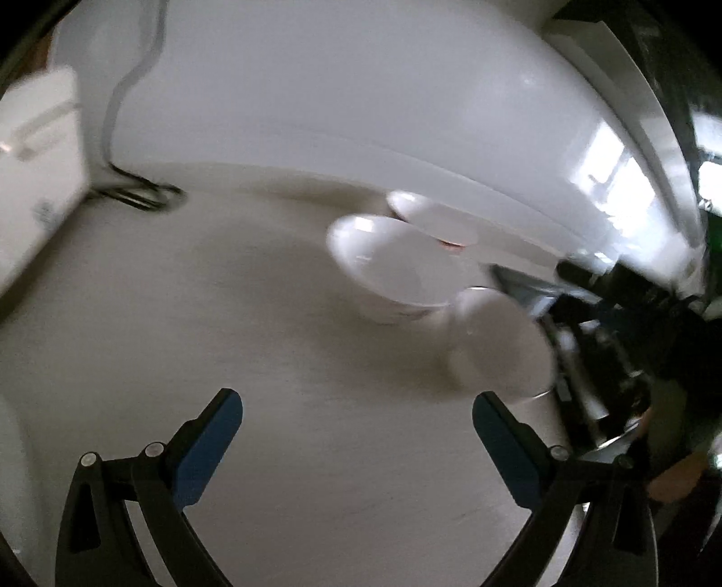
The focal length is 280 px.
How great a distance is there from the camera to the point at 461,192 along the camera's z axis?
0.37 metres

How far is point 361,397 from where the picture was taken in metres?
0.19

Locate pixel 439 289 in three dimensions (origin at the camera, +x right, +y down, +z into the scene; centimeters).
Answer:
(7.1, -1.7, 23.6)

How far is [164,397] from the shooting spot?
0.471ft

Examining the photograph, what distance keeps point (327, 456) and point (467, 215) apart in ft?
1.29

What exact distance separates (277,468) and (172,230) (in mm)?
250

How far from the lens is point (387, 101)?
0.26 meters

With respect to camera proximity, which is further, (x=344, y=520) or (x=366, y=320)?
(x=366, y=320)

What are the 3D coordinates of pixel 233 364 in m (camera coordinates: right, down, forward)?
(-0.085, 0.038, 0.176)

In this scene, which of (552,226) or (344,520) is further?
(552,226)

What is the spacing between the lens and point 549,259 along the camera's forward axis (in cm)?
47.3

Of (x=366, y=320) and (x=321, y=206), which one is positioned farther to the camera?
(x=321, y=206)

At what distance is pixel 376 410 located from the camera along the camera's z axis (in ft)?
0.61

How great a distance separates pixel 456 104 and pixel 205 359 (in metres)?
0.39

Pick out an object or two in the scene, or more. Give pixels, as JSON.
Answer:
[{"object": "white cooker", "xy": [35, 171]}]

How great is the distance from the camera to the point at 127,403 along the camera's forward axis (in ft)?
0.42

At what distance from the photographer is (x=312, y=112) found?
0.27m

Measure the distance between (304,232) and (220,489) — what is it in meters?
0.26
